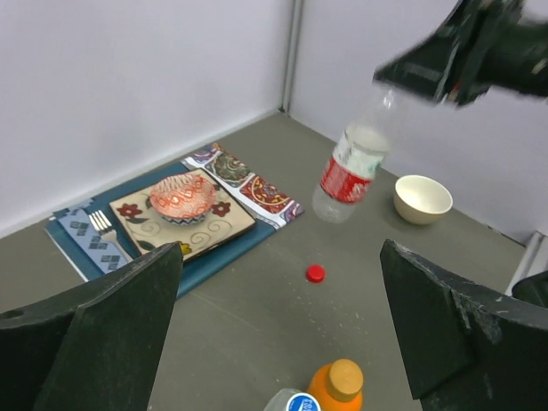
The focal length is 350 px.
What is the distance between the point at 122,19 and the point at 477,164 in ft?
2.533

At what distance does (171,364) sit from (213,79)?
24.73 inches

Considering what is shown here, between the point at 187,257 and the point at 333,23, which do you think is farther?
the point at 333,23

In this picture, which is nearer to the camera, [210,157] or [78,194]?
[78,194]

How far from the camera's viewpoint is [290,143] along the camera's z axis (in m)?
0.908

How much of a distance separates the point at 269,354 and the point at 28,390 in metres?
0.483

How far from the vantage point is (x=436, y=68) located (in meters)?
0.323

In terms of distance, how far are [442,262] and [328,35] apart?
0.604 meters

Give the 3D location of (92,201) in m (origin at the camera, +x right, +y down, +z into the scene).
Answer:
(-0.360, -0.008, 0.691)

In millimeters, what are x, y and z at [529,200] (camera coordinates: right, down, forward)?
(540, -10, 720)

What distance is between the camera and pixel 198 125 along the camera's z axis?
0.873 meters

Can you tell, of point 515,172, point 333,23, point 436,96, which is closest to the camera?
point 436,96

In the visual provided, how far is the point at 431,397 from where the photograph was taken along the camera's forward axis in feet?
0.324

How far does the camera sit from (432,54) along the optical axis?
0.323 meters

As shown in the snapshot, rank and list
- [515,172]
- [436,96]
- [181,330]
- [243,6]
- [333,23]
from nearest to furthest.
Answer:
[436,96]
[181,330]
[515,172]
[243,6]
[333,23]

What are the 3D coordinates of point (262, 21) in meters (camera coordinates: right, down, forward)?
(-0.027, -0.452, 0.850)

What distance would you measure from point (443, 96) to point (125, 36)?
0.568m

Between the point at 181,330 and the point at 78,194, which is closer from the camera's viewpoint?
the point at 181,330

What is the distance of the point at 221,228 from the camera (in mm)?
660

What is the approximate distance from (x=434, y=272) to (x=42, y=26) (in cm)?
66.0

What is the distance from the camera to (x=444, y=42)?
0.312 m

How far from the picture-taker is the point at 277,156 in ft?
2.828

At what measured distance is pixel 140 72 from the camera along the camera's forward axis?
2.254 ft
